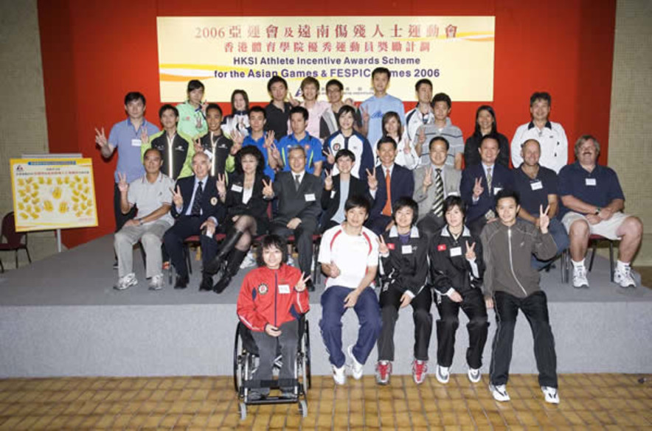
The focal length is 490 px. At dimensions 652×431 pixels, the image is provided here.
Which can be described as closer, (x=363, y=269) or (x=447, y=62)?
(x=363, y=269)

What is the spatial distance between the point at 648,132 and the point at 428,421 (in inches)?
220

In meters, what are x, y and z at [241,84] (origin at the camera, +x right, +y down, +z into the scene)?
(-1.13, -1.76, 6.60)

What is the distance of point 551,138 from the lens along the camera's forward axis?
4941 mm

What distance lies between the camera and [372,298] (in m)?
3.51

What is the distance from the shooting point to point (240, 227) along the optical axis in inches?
165

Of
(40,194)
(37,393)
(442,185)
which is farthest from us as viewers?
(40,194)

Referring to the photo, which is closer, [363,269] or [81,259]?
[363,269]

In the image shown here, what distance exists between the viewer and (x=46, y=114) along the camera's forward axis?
21.5 ft

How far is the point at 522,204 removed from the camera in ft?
14.4

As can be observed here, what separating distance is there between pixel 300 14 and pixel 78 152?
11.5 ft

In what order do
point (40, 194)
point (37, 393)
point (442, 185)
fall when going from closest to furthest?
point (37, 393)
point (442, 185)
point (40, 194)

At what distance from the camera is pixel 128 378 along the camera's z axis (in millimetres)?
3646

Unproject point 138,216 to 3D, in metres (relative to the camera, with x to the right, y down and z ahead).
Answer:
(-1.72, 0.01, 4.52)

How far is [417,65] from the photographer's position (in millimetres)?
6516

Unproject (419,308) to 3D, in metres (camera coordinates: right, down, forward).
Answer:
(0.66, 0.66, 3.49)

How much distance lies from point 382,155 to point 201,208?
1694mm

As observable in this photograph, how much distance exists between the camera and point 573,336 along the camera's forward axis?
11.9 ft

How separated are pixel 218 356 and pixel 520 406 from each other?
6.95 ft

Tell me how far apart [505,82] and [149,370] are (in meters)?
5.58

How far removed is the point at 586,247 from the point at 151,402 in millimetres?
3595

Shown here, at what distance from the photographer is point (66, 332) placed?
3.65 metres

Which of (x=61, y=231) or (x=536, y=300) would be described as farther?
(x=61, y=231)
